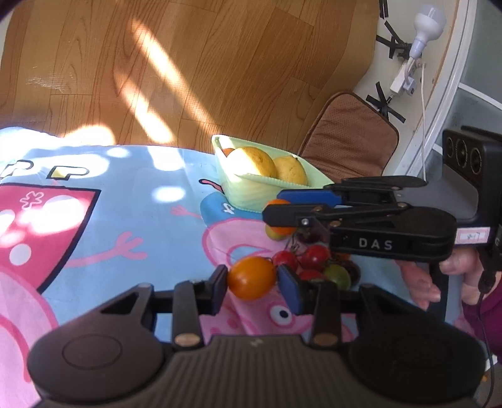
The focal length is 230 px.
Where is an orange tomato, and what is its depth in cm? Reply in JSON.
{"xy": [251, 276], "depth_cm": 14.3}
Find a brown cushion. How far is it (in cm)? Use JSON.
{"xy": [349, 141], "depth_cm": 56.1}
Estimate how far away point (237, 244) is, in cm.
22.8
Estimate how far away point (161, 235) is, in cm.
20.0
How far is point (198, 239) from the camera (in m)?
0.213
